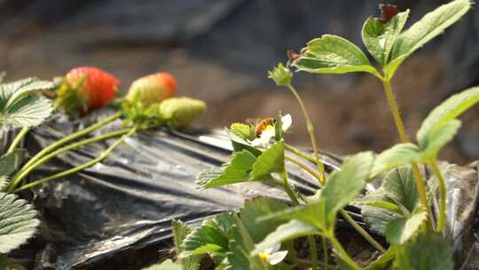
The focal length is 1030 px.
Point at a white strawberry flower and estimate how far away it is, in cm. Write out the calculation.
Position in the image: (271, 132)
Edge pixels: (253, 146), (291, 117)
Apparent size = sqrt((291 - 253)^2 + (146 - 117)^2) = 48 px
Actual size ≈ 2.5 cm
Depth = focal length * actual size / apparent size = 1030 * 2.5 / 48 = 53.6 cm
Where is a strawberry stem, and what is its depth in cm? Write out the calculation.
Position in the image: (82, 165)
Edge pixels: (12, 192), (137, 129)
Apparent size = sqrt((137 - 12)^2 + (192 - 129)^2) = 140 px
Actual size ≈ 9.8 cm
Depth = focal length * actual size / apparent size = 1030 * 9.8 / 140 = 72.1 cm
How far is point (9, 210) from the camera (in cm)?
56.0
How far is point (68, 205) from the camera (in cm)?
68.2
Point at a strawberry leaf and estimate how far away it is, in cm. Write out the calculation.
Position in the image: (333, 57)
Edge pixels: (302, 54), (368, 59)
Apparent size = sqrt((368 - 302)^2 + (59 - 54)^2) = 66 px
Actual size ≈ 3.4 cm
Depth = focal length * actual size / apparent size = 1030 * 3.4 / 66 = 53.1 cm
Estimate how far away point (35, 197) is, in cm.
67.4
